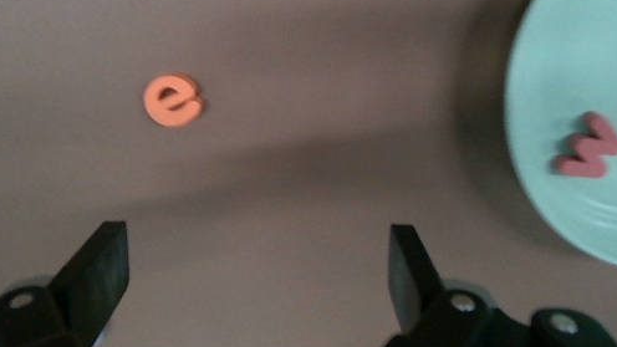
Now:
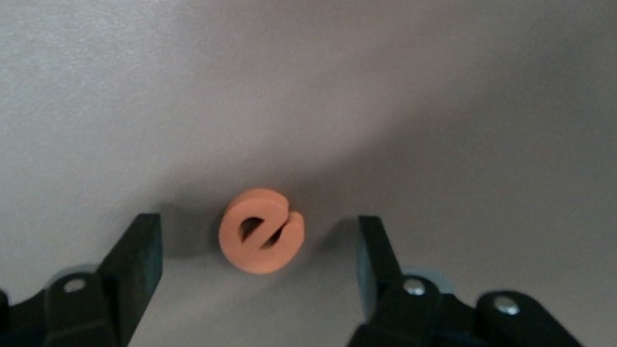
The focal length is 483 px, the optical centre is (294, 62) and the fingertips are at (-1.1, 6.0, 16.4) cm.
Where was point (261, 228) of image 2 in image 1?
[173, 96]
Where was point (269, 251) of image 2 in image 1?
[175, 113]
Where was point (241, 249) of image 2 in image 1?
[157, 105]
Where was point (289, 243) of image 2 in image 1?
[188, 111]
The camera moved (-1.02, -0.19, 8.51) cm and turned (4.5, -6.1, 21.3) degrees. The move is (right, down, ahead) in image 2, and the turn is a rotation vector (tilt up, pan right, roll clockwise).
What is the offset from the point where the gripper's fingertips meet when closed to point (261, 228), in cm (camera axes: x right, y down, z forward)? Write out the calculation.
Same point in image 1: (173, 96)
Lens distortion: small
Without the rotation = (173, 96) rotated by (-4.5, 6.1, -21.3) degrees = (251, 165)
Parallax in y = 165 - 228 = -63 px
Pixels from centre = 165 - 62 = 103 px
Depth = (focal length * move down - pixels from centre * move ahead) / parallax = (483 * (-0.19) - 103 * 8.51) / (-63) = (-91.77 - 876.53) / (-63) = -968.3 / (-63) = 15.4 cm
Right of the camera = (x - centre x) * depth / focal length = (261 - 294) * 15.4 / 483 = -1.1 cm
Down from the camera = (y - centre y) * depth / focal length = (228 - 62) * 15.4 / 483 = 5.3 cm
Offset = (right, down, depth) - fingertips = (-1.1, 5.3, 15.4) - (-1.1, 6.0, 16.4) = (0.0, -0.7, -1.0) cm
Between the fingers? yes
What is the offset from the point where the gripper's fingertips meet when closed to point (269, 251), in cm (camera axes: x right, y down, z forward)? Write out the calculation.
Same point in image 1: (175, 113)
Lens distortion: small
Without the rotation = (175, 113) rotated by (-4.5, 6.1, -21.3) degrees = (259, 180)
Parallax in y = 180 - 251 = -71 px
Pixels from centre = 180 - 62 = 118 px
Depth = (focal length * move down - pixels from centre * move ahead) / parallax = (483 * (-0.19) - 118 * 8.51) / (-71) = (-91.77 - 1004.18) / (-71) = -1095.95 / (-71) = 15.4 cm
Right of the camera = (x - centre x) * depth / focal length = (269 - 294) * 15.4 / 483 = -0.8 cm
Down from the camera = (y - centre y) * depth / focal length = (251 - 62) * 15.4 / 483 = 6.0 cm
Offset = (right, down, depth) - fingertips = (-0.8, 6.0, 15.4) - (-1.1, 6.0, 16.4) = (0.3, 0.0, -1.0) cm
Between the fingers? yes
